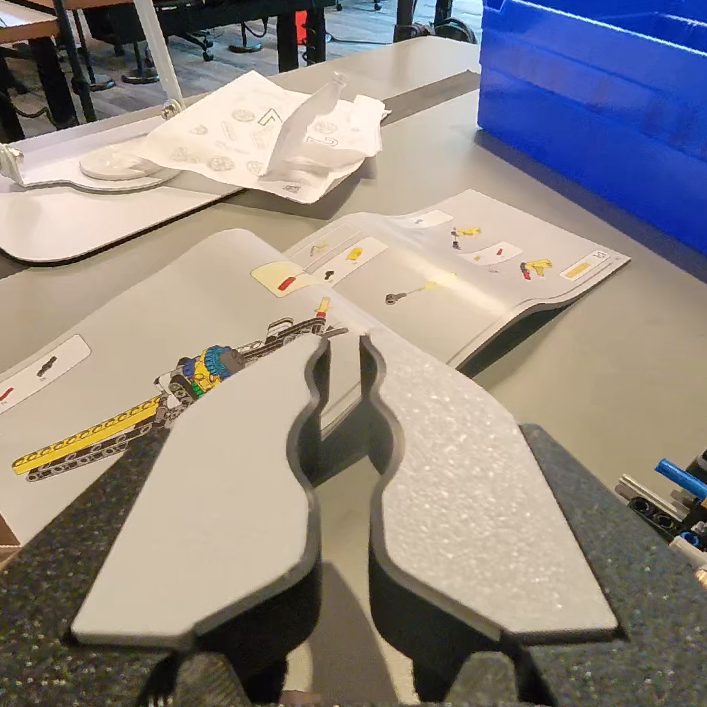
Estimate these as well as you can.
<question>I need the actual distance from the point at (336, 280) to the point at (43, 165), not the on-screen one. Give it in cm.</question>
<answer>26.2</answer>
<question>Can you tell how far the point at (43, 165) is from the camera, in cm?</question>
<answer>40.1</answer>
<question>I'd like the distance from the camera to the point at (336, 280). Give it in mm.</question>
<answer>289</answer>
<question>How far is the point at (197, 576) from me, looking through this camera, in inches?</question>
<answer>2.7</answer>
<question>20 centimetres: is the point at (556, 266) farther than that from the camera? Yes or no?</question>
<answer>yes</answer>
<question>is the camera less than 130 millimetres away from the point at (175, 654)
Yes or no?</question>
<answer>yes</answer>
